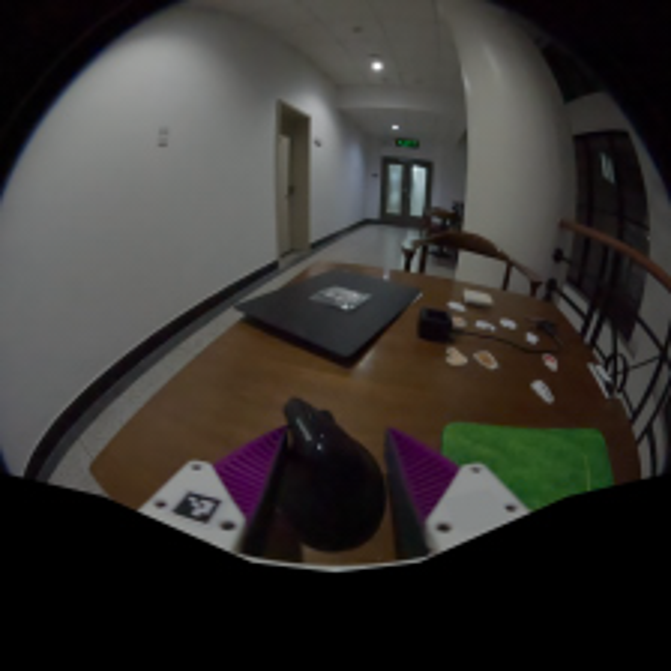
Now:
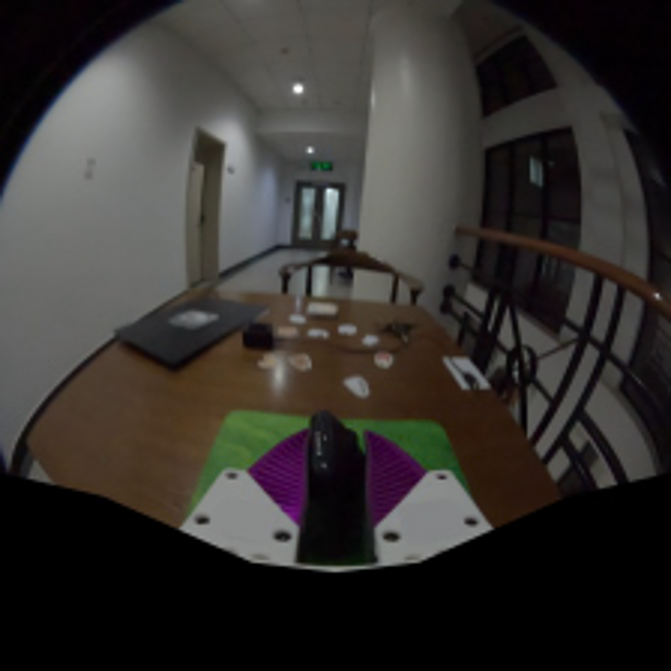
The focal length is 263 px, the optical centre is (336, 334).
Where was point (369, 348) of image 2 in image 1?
[536, 348]
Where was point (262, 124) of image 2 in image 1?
[343, 99]
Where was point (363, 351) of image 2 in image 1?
[533, 351]
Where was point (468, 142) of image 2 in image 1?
[562, 136]
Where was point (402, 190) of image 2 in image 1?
[510, 175]
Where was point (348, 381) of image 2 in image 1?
[534, 385]
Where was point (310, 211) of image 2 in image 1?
[397, 187]
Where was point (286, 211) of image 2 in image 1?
[373, 186]
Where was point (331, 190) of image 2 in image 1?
[417, 167]
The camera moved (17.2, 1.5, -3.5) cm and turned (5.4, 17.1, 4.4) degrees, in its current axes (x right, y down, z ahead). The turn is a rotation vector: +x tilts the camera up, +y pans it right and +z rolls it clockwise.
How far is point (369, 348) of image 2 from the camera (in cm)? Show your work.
Same point in image 1: (536, 348)
Lens distortion: too large to triangulate
Depth by eye ~ 48.5 cm
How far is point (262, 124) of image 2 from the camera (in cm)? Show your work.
Same point in image 1: (343, 99)
Lens distortion: too large to triangulate
Depth by eye ~ 336.0 cm
